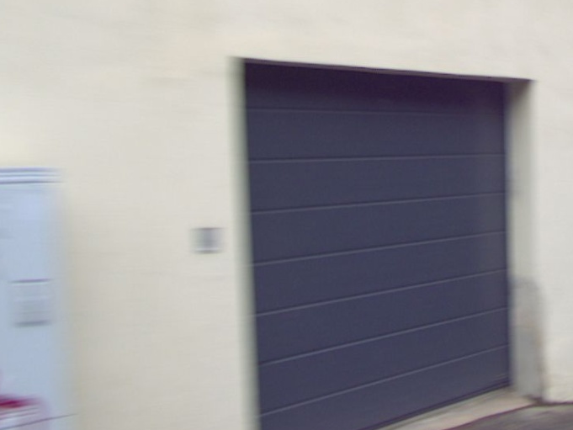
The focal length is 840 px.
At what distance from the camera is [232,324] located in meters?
4.51

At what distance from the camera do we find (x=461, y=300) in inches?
230

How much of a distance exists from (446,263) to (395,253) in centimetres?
50

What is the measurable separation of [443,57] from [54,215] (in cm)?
280

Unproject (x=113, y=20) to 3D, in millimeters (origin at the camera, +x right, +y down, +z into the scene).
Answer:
(-806, -889, 4136)

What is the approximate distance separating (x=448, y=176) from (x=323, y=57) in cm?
139

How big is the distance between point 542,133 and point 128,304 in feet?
10.9

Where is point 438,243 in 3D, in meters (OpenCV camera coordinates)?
(1.06, 0.19, 5.68)

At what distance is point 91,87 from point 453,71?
252 centimetres

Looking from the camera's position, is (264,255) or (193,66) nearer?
(193,66)

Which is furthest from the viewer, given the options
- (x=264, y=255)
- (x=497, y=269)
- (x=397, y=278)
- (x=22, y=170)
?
(x=497, y=269)

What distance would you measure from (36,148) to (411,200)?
98.9 inches

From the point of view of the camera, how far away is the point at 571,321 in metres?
6.24

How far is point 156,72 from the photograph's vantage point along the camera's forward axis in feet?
14.0

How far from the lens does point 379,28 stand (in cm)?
509

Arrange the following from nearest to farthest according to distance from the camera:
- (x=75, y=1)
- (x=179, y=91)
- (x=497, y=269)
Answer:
(x=75, y=1), (x=179, y=91), (x=497, y=269)

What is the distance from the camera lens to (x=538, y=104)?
234 inches

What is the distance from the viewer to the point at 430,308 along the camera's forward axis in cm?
562

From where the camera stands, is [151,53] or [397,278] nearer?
[151,53]

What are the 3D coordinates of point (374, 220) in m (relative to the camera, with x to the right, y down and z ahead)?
(0.58, 0.03, 5.35)

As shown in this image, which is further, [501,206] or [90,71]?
[501,206]

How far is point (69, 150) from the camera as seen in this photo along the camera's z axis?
403 cm

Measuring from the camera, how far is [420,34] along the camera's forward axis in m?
5.27
